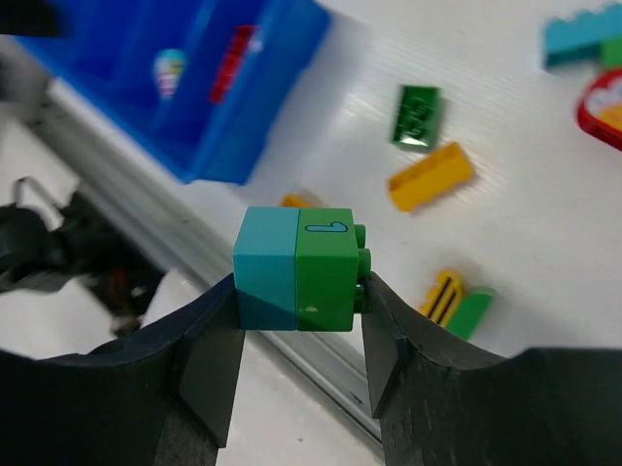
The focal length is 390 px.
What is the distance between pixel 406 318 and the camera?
0.094 m

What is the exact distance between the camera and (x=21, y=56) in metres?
0.561

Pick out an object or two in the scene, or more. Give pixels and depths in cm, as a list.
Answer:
- teal-and-green brick (301, 262): 11.7 cm

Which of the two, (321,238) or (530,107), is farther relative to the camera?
(530,107)

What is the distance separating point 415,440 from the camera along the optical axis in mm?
70

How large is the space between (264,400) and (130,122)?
0.312 m

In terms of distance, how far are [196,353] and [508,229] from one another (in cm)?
27.9

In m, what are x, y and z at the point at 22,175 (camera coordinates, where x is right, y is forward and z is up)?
(-0.449, 0.599, 0.089)

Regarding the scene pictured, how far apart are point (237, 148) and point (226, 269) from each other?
146 mm

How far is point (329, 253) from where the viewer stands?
11.7 cm

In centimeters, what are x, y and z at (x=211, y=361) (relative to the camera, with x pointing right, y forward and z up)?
(-2.5, 9.5, -3.2)

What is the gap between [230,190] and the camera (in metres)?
0.420

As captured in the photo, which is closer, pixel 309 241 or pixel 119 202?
pixel 309 241

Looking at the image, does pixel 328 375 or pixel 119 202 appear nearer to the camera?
pixel 328 375

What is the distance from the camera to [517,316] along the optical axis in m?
0.295

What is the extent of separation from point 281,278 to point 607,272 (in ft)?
0.872

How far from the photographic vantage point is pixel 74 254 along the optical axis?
44.3 cm

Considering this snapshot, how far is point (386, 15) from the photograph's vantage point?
335 mm
